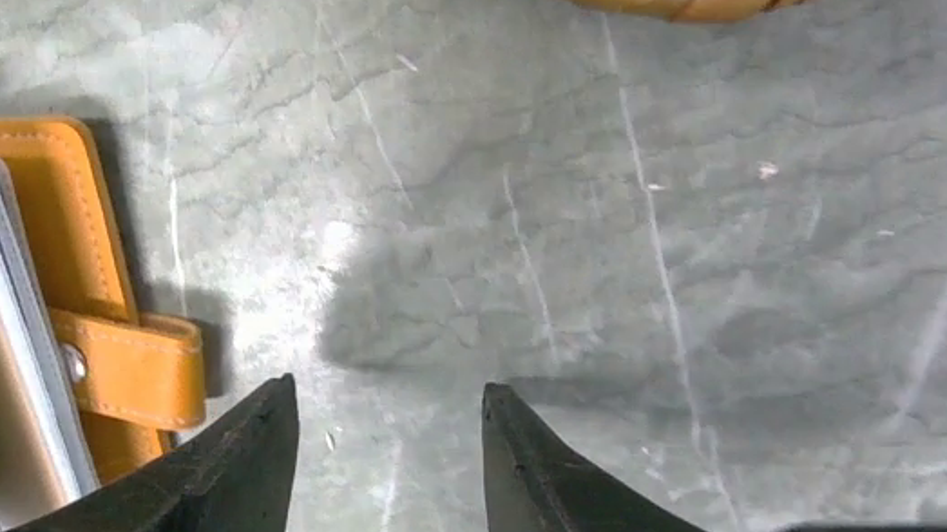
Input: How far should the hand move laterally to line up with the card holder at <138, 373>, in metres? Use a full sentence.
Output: Taken left-right from the claw, the card holder at <138, 373> is located 0.052 m to the left.
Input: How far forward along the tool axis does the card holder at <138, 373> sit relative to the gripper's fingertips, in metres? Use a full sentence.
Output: The forward distance from the fingertips along the approach axis to the card holder at <138, 373> is 0.010 m.
